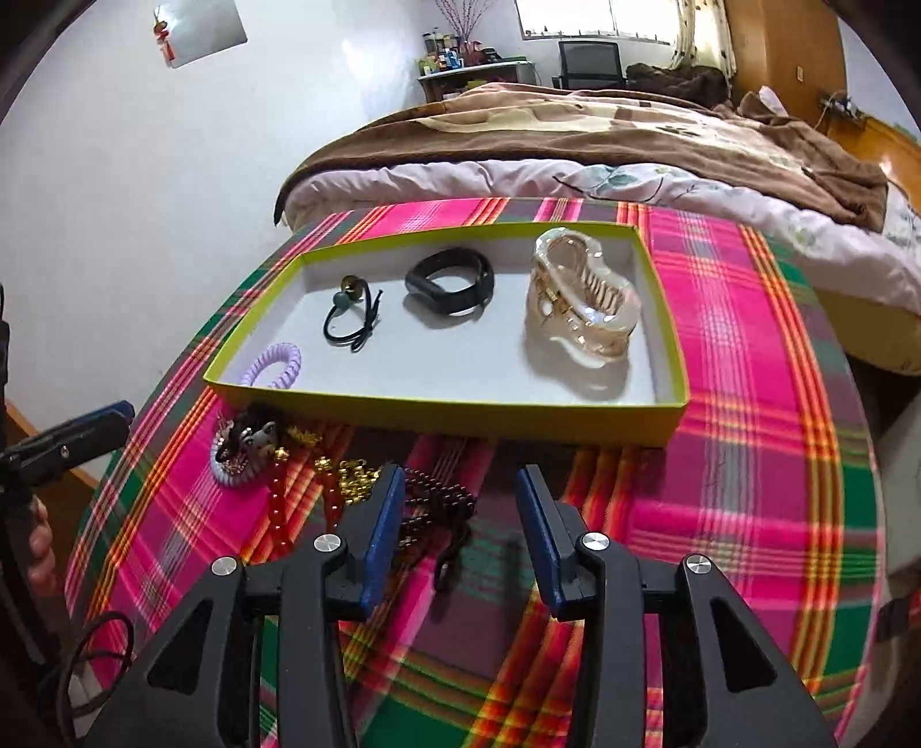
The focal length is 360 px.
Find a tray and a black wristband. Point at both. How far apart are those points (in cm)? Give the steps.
Tray: at (484, 372), depth ≈ 19.1 cm
Black wristband: at (446, 302), depth ≈ 21.5 cm
Gap across the image ≈ 4.9 cm
Depth gap = 21.5 - 19.1 = 2.4 cm
Total distance = sqrt(gap across the image^2 + depth gap^2) = sqrt(4.9^2 + 2.4^2) = 5.5 cm
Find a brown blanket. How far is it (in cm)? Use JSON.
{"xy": [500, 120], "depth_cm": 76.1}
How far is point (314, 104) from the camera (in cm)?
124.2
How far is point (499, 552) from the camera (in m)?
0.133
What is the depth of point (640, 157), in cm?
49.6
